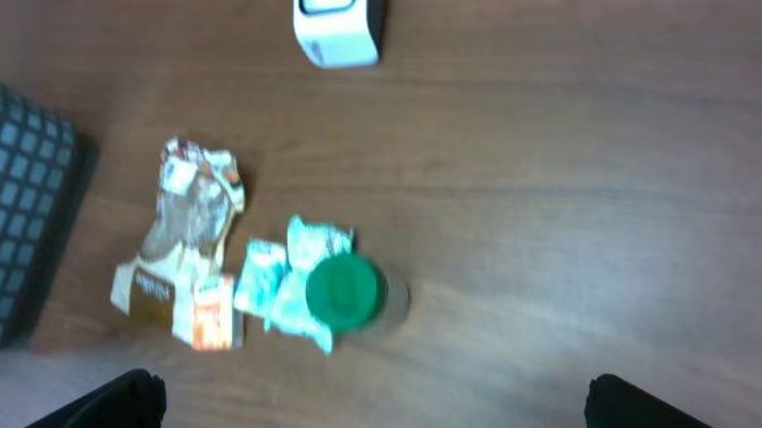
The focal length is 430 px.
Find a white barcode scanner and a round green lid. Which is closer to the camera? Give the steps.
White barcode scanner: at (338, 25), depth ≈ 45.1 cm
Round green lid: at (347, 284), depth ≈ 35.1 cm
Comparison: 35.1 < 45.1
Answer: round green lid
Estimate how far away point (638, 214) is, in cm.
36.0
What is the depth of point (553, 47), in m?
0.421
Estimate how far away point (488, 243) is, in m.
0.401
